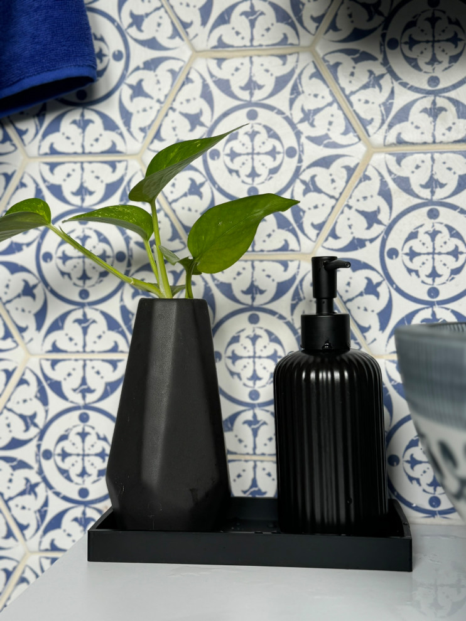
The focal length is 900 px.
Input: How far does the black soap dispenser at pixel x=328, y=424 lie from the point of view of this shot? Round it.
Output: 63 centimeters
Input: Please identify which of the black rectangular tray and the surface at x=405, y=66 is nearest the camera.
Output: The black rectangular tray
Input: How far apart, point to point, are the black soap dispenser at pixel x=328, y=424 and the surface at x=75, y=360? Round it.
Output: 24 centimeters
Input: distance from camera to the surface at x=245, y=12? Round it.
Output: 74 centimeters
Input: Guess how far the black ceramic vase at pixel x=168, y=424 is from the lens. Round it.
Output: 63 centimeters
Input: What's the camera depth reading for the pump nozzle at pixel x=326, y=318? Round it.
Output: 64 centimeters
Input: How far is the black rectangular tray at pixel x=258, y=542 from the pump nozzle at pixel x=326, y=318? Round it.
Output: 16 centimeters
